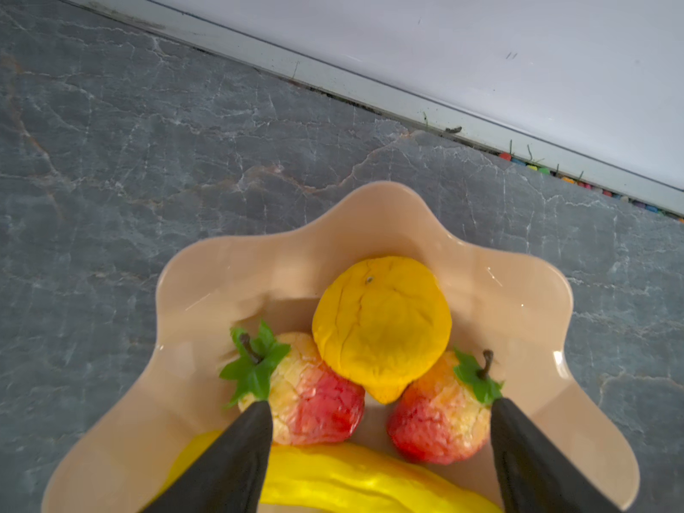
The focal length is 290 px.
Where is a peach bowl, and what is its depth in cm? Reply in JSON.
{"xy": [240, 280], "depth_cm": 14.5}
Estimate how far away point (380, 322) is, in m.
0.12
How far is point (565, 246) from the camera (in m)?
0.23
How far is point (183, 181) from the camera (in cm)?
19.4
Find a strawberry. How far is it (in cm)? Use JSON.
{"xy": [440, 417], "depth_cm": 14.9}
